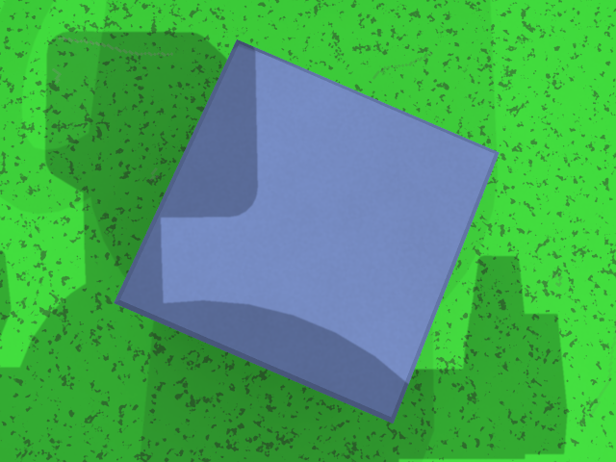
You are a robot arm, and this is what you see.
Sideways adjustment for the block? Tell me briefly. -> Close to 0.3 cm right.
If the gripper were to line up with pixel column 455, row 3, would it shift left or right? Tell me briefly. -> The answer is right.
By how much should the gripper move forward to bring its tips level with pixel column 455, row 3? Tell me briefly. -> About 10.7 cm.
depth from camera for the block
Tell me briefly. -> About 12.3 cm from the camera.
